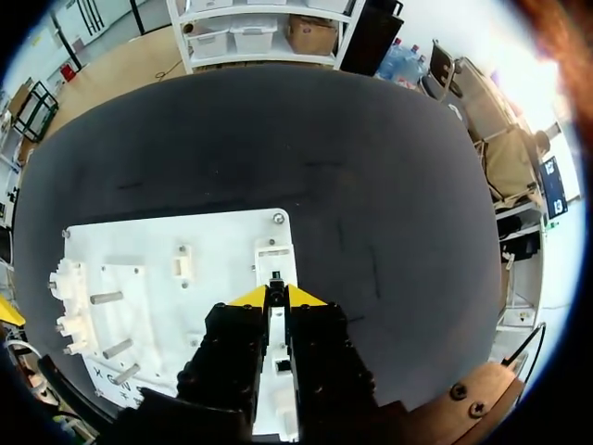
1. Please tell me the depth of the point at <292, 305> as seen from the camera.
8.4 centimetres
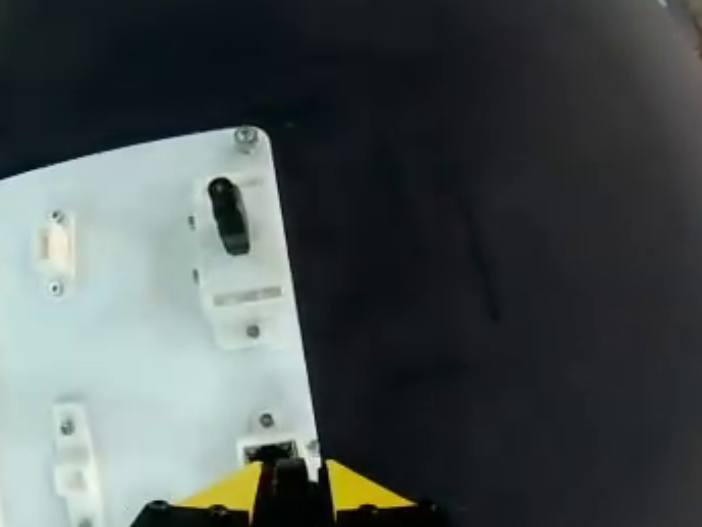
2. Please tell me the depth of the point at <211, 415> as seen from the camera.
14.1 centimetres
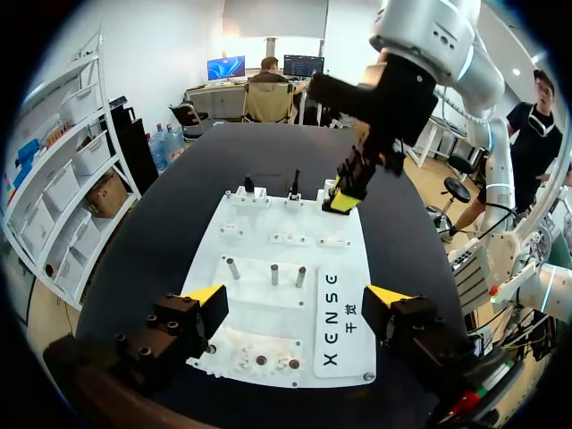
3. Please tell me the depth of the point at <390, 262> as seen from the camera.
26.7 centimetres
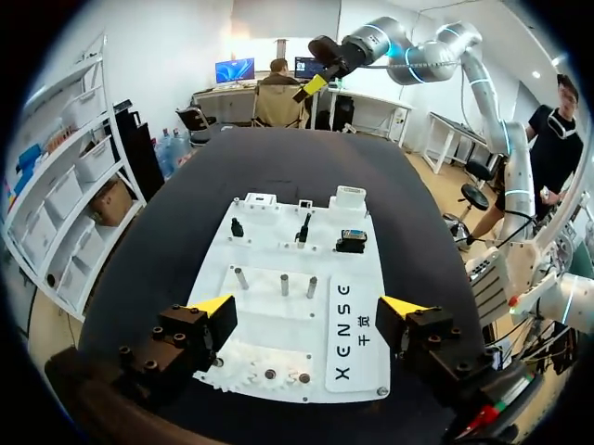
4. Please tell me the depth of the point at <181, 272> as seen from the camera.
23.9 centimetres
